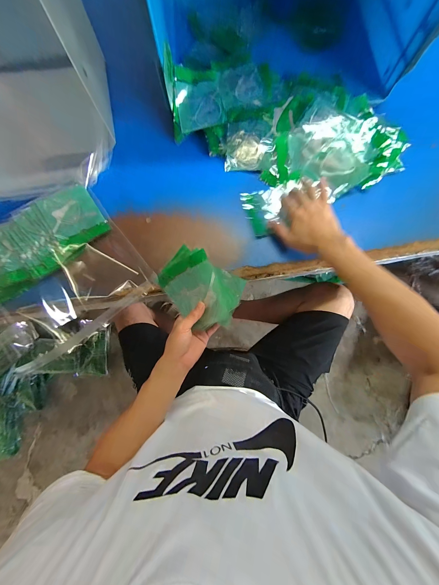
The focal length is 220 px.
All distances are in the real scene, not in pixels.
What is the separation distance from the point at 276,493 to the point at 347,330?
3.559 feet

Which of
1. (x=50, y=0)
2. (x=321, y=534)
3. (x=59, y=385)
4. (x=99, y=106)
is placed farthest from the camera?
(x=59, y=385)

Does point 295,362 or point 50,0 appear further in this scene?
point 295,362

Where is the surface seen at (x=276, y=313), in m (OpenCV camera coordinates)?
(0.173, 0.062, 0.674)

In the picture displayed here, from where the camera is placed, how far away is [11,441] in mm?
1072

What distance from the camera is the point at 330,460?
9.93 inches

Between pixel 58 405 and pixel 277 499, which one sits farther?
pixel 58 405

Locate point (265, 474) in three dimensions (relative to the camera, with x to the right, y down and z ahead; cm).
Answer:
(5.4, 21.2, 26.0)

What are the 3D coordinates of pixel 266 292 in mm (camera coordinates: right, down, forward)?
(246, -2, 1170)

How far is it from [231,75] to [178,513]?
772 millimetres

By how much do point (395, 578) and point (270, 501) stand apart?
9.8 cm

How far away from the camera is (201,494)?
235mm

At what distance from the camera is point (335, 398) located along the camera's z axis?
3.463 feet

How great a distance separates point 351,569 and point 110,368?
1.20m

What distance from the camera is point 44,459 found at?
3.612 ft

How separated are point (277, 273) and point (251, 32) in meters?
0.65

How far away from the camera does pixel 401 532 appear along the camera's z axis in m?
0.18

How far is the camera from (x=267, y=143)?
19.33 inches

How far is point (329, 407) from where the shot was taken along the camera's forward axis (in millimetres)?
1059

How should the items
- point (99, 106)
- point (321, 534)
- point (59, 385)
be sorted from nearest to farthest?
1. point (321, 534)
2. point (99, 106)
3. point (59, 385)

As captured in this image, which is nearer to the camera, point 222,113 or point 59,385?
point 222,113

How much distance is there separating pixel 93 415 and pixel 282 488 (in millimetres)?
1212

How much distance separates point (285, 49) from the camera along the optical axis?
58.0 centimetres
